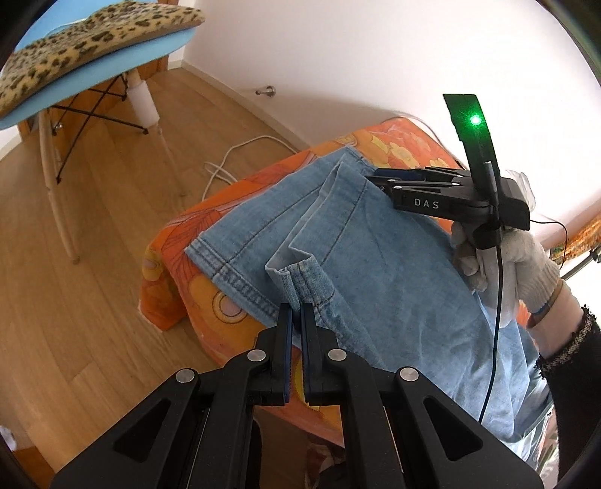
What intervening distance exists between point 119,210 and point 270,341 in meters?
0.60

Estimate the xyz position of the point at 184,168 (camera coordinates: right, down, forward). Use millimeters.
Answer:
(-324, -237, 587)

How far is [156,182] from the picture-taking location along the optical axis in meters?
0.53

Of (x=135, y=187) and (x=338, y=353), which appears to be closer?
(x=338, y=353)

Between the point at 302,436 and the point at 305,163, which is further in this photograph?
the point at 302,436

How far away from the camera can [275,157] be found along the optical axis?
723 mm

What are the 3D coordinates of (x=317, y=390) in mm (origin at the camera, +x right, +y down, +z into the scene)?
(7, 45, 65)

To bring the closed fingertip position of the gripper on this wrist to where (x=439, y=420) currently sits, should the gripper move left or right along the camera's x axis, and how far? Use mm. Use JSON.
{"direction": "right", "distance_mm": 44}

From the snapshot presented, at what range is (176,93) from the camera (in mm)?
748

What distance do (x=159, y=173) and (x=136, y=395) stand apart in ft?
1.85

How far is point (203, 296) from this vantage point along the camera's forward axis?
139 mm

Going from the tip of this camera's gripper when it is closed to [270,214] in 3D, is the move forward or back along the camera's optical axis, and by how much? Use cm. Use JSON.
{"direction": "forward", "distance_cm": 4.0}

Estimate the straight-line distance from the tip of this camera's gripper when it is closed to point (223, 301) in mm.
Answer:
47

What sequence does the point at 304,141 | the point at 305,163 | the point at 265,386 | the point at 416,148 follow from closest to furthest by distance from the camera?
1. the point at 265,386
2. the point at 305,163
3. the point at 416,148
4. the point at 304,141

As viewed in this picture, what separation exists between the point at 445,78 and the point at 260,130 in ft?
2.12

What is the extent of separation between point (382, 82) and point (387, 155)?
36.5 centimetres

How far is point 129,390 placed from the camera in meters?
0.32

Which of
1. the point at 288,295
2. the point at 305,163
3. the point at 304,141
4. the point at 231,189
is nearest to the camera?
the point at 288,295

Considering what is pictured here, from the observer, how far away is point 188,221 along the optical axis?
0.16m

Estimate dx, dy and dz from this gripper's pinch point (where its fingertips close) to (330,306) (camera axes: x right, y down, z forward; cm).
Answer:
(2.0, -0.1, 0.6)

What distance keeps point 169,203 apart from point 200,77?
830 millimetres

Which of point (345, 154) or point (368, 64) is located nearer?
point (345, 154)

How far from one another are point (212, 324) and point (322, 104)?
0.72m

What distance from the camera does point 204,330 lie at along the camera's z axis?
14.5 centimetres

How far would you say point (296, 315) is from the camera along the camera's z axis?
11.9 cm

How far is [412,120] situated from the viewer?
0.49m

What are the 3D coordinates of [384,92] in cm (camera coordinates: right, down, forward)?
(23.7, -43.0, 49.2)
